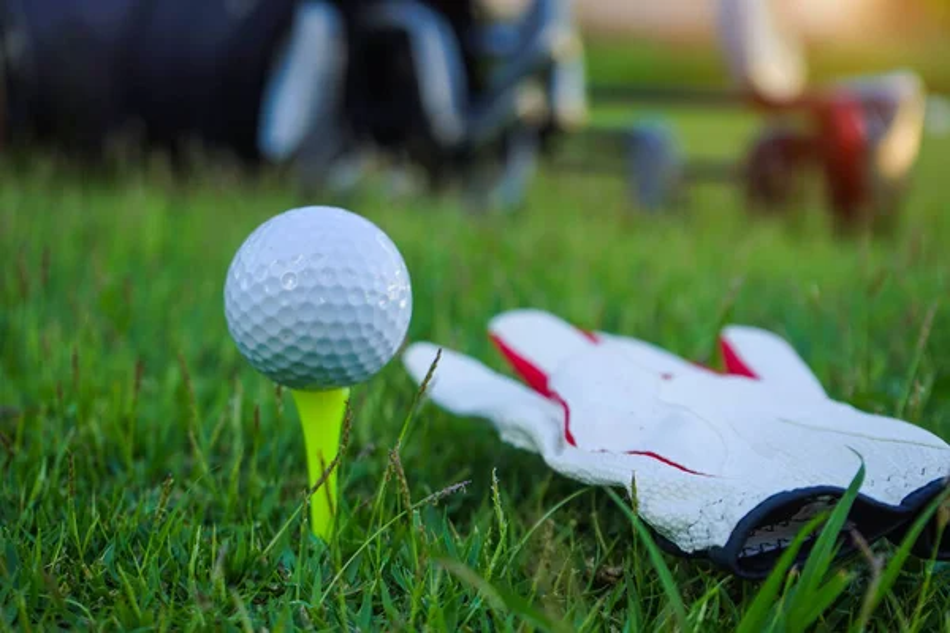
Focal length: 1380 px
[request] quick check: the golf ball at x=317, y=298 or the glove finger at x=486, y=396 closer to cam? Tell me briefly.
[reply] The golf ball, by the look of it.
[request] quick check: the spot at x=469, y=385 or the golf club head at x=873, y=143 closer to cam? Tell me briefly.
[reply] The spot at x=469, y=385, by the look of it.
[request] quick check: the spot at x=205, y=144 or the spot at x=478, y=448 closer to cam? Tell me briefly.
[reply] The spot at x=478, y=448, by the look of it.
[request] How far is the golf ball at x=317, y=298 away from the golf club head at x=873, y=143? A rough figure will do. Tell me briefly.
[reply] Approximately 20 inches.
